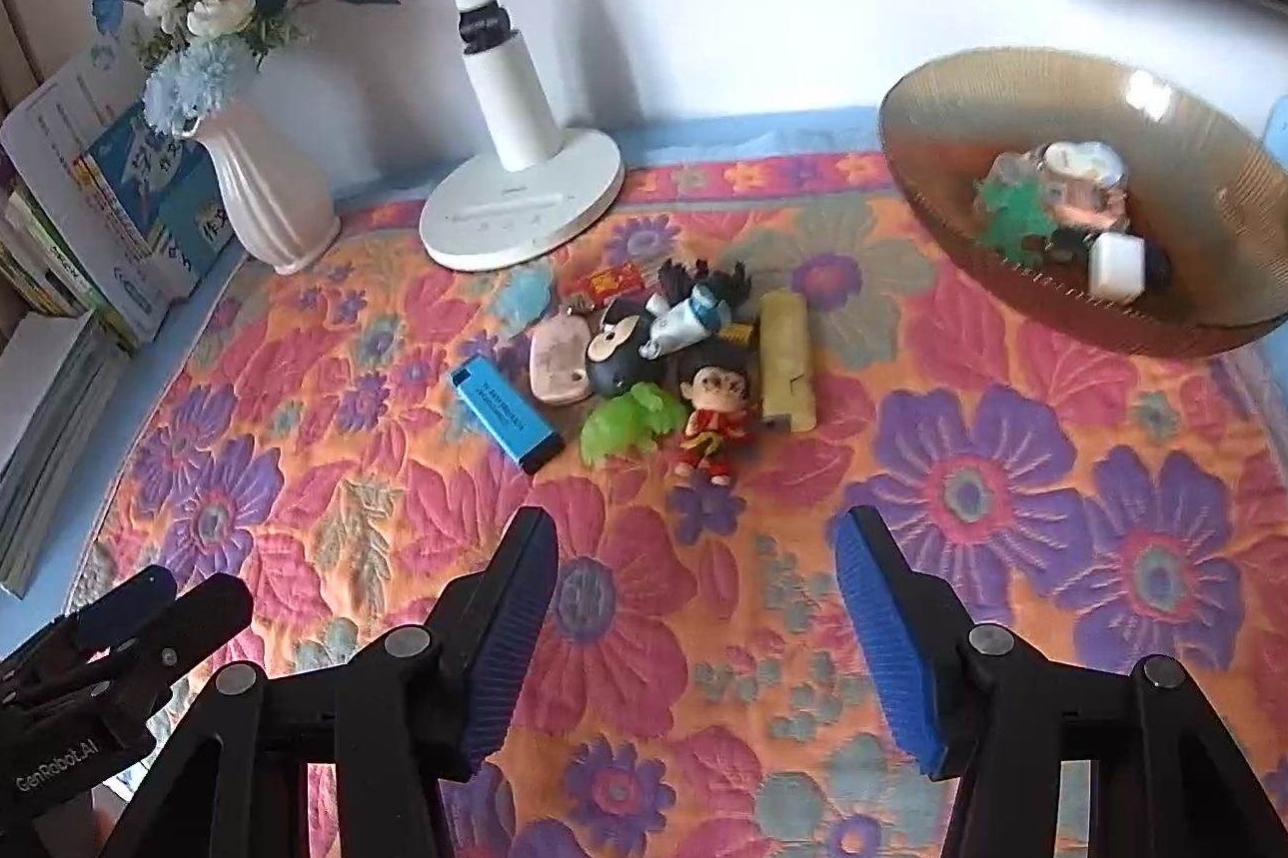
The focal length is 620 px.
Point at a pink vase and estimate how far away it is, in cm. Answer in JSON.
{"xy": [276, 193], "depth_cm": 39.6}
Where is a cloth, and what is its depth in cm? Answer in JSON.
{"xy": [697, 779], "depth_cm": 17.9}
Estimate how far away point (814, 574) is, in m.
0.224
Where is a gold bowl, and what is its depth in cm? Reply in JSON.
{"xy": [1042, 94], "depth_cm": 34.7}
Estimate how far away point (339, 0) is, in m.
0.365
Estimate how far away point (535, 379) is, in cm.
30.3
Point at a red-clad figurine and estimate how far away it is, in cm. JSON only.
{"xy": [714, 373], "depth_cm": 26.4}
